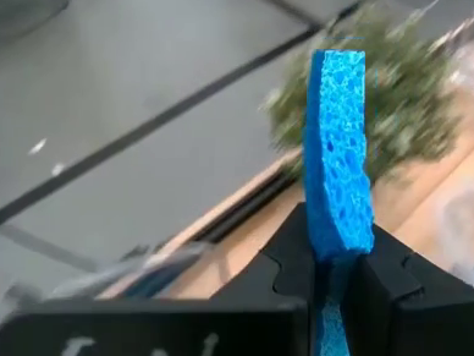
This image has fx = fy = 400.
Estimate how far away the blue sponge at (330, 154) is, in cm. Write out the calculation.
Physical size ≈ 1.3 cm
Endpoints: (304, 156), (364, 153)
Size in the image = sqrt((364 - 304)^2 + (156 - 153)^2) = 60 px
Depth = focal length * physical size / size in the image = 400 * 1.3 / 60 = 8.7 cm
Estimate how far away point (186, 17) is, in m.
2.261
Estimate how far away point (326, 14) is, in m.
2.268
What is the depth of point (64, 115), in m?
1.785
